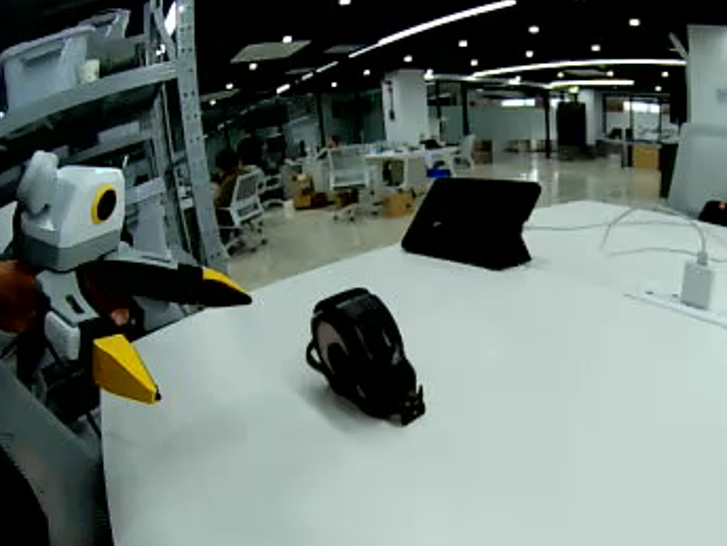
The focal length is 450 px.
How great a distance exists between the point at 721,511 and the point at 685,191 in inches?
44.07

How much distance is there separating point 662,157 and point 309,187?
4.292 metres

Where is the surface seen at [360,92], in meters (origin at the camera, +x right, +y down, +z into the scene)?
(-0.136, -2.509, 5.882)

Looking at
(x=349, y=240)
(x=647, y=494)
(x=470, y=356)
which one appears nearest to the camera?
(x=647, y=494)

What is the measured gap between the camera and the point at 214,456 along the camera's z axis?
1.029 ft

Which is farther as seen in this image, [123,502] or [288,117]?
[288,117]

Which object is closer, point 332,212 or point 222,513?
point 222,513

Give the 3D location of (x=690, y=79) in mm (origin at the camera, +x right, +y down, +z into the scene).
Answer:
(3535, -2493, 3850)

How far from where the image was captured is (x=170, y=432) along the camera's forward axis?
1.168 ft

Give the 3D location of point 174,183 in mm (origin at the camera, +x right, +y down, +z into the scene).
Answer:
(-686, -341, 1499)

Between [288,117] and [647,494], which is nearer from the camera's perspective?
[647,494]

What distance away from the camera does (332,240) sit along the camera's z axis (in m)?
3.979

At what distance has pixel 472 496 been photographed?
0.232 metres

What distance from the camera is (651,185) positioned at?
4275mm

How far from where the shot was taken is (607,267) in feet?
1.895

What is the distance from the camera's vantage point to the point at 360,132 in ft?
19.635

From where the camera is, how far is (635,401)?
285 mm

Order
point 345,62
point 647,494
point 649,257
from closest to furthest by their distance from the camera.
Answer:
point 647,494 → point 649,257 → point 345,62

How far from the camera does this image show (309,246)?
155.73 inches

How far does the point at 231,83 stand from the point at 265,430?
21.304 feet

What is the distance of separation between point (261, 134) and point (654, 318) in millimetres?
6132

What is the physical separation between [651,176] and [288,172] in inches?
177.78

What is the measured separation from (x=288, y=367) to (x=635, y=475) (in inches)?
12.82
